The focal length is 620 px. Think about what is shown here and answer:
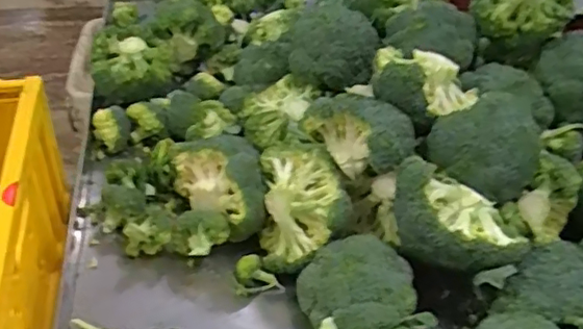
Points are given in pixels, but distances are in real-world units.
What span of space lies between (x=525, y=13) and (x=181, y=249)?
1.693 feet

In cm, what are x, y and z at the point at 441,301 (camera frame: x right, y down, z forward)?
(17.0, 15.5, 69.8)

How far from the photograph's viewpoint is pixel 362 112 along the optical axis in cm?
67.7

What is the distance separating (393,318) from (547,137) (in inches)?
13.51

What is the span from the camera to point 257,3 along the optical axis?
1.174 metres

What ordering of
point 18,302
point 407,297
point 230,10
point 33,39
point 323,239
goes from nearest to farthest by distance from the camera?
point 18,302
point 407,297
point 323,239
point 230,10
point 33,39

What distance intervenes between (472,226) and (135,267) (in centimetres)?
37.7

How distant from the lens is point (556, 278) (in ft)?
2.021

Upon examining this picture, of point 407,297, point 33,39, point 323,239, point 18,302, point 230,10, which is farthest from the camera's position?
point 33,39

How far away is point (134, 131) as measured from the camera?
2.840 feet

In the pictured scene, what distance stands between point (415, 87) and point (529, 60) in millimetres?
276

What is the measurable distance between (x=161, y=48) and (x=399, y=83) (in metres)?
0.402

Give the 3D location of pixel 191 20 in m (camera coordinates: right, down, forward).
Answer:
(-0.153, -0.219, 0.940)

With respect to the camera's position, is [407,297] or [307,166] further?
[307,166]

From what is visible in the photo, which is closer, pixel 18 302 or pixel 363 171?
pixel 18 302

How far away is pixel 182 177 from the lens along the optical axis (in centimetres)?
76.6

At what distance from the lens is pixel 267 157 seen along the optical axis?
72.9cm

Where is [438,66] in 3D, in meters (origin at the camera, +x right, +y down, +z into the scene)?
(0.172, -0.115, 0.723)

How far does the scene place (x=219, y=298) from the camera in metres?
0.688

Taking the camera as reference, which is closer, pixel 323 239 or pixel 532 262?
pixel 532 262

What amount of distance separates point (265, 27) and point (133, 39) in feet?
0.769

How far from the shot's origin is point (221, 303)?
68.3cm

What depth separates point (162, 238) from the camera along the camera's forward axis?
2.323 ft
